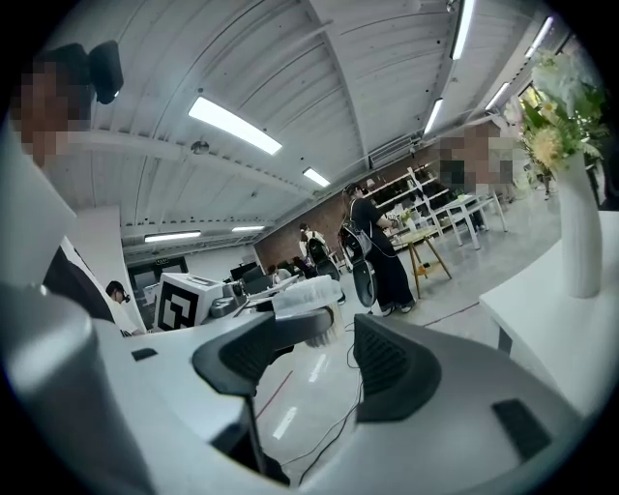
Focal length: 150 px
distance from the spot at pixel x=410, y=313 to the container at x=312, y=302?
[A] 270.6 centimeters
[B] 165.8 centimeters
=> B
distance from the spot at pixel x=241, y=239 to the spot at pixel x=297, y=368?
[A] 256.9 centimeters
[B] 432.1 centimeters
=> B
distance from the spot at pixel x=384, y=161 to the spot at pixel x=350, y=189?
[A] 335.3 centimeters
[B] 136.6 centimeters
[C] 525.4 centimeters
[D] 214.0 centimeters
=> A
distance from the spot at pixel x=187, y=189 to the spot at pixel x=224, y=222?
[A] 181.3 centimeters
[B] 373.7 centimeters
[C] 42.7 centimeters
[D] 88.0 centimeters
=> A
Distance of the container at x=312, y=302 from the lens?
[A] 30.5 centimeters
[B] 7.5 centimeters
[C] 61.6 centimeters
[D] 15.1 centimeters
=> D
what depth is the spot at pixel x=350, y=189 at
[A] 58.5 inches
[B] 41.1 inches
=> A
